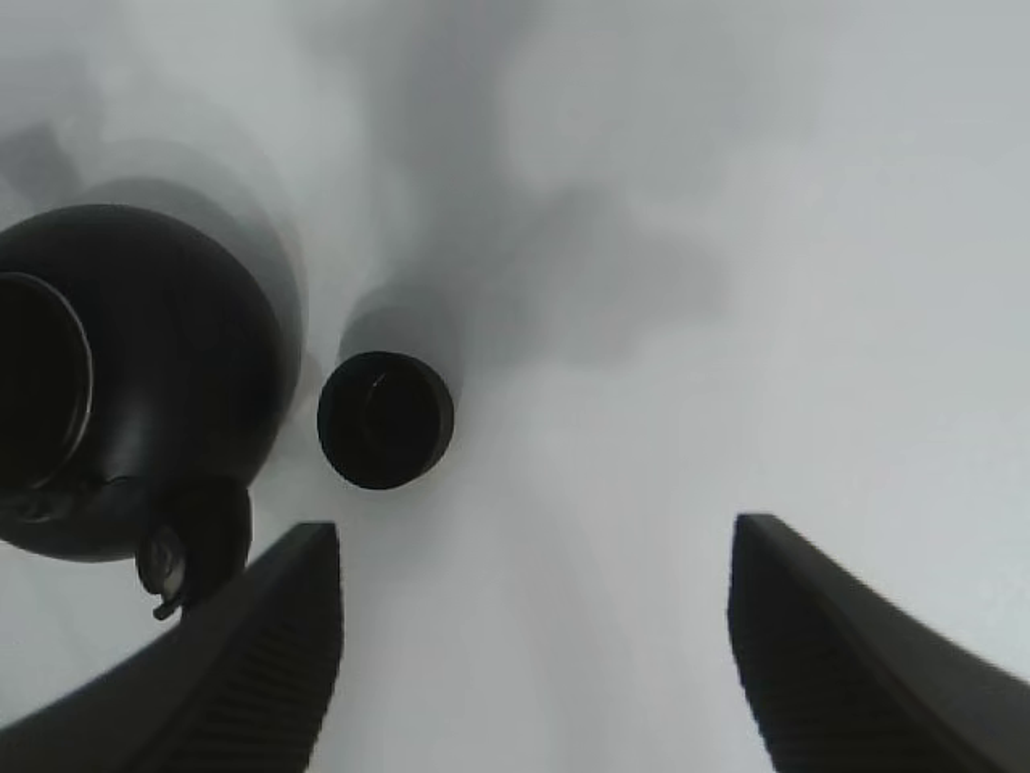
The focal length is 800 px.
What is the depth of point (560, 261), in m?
0.30
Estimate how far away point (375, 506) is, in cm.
32.4
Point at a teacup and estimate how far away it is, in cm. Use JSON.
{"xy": [387, 421], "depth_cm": 31.1}
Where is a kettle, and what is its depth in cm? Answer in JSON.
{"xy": [135, 379], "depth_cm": 26.2}
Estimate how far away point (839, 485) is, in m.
0.27
